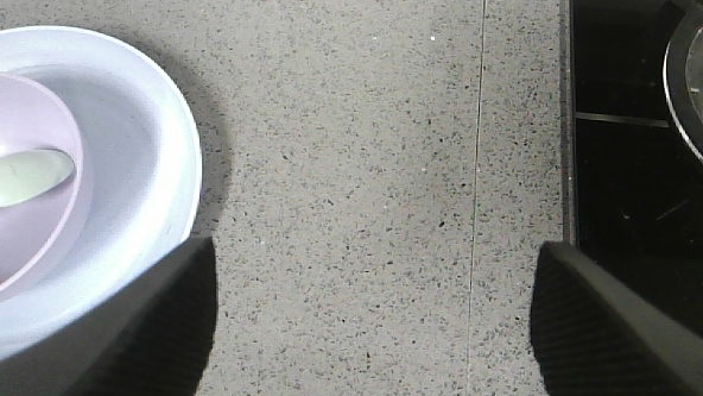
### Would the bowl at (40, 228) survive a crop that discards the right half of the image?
Yes

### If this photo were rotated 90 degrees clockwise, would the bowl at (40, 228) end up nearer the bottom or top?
Top

